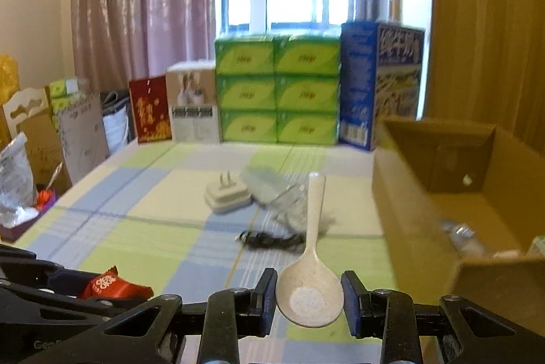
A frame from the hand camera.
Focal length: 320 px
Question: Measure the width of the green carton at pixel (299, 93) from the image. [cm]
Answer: Somewhere near 7.8 cm.

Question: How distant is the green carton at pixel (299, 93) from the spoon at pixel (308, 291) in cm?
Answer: 56.5 cm

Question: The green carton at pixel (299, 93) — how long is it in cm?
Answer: Probably 13.2 cm.

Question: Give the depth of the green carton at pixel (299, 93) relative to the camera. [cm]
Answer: The green carton at pixel (299, 93) sits about 63.9 cm away.

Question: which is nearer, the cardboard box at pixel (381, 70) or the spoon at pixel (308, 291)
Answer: The spoon sits closer.

